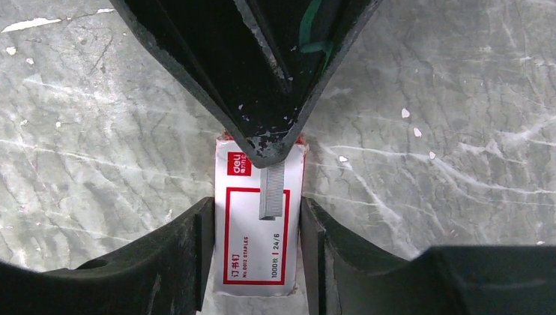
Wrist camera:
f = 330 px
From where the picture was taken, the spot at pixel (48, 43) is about 13.8cm away.
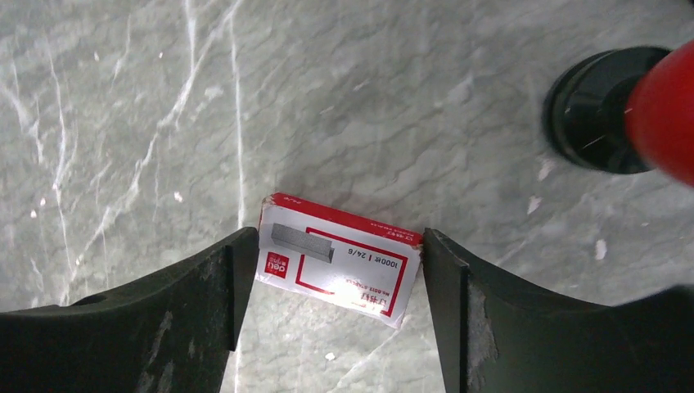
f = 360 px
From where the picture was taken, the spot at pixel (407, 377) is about 16.9cm away.
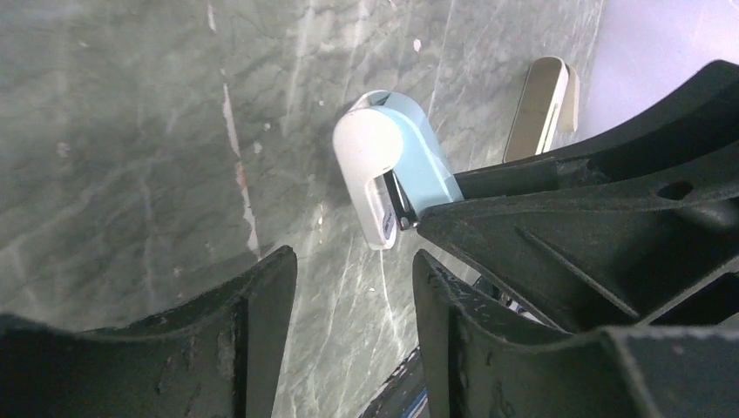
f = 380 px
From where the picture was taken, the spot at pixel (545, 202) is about 12.7cm away.
